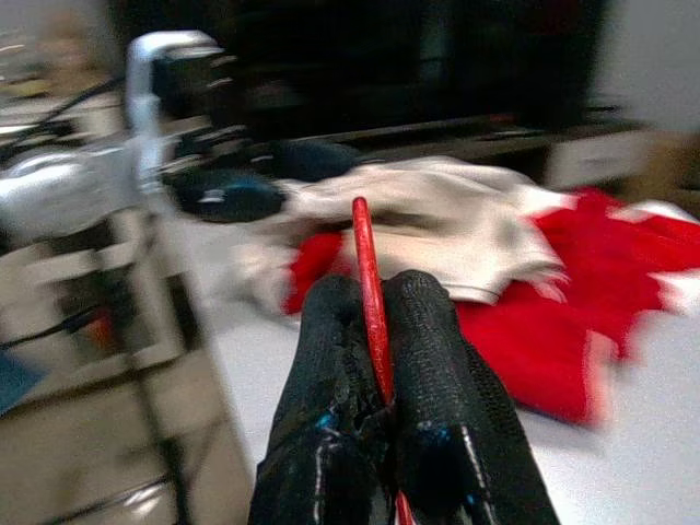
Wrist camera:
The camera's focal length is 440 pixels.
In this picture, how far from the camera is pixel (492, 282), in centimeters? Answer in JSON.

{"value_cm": 35.4}

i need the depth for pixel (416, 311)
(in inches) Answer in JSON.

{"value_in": 3.0}

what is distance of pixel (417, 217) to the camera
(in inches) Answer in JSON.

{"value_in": 15.6}

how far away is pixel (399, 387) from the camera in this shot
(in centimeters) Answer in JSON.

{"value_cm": 6.5}

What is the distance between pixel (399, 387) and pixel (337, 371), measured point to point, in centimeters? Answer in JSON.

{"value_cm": 0.9}

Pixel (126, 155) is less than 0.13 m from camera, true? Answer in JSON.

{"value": false}

